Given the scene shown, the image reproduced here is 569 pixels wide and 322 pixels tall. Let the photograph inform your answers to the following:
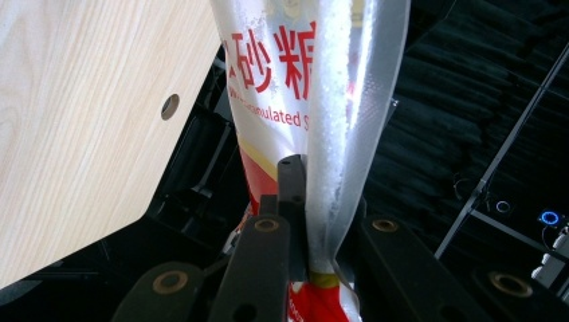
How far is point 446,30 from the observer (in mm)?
1903

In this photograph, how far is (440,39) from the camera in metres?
1.91

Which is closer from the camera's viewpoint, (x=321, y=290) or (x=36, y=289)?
(x=321, y=290)

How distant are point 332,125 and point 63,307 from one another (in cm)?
163.9

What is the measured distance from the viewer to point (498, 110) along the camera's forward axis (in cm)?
188.7

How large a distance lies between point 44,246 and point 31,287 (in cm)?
119.3

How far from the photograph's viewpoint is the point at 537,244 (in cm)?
189.2

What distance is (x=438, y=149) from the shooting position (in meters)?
1.96

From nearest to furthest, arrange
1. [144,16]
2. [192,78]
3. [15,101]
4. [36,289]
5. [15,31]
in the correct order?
[15,31]
[15,101]
[144,16]
[192,78]
[36,289]

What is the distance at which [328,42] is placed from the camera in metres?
0.07

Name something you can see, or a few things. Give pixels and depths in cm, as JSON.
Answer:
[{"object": "pouch", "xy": [295, 81], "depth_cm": 10.5}]

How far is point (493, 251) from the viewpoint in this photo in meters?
1.93

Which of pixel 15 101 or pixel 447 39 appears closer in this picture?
pixel 15 101

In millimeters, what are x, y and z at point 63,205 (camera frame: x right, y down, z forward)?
(-278, 57, 366)

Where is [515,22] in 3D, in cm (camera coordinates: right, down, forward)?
(147.9, -88.3, 184.6)

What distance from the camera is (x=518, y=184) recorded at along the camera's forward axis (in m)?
1.89

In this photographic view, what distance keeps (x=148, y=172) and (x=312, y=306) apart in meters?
0.52

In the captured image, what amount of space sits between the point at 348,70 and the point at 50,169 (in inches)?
14.61
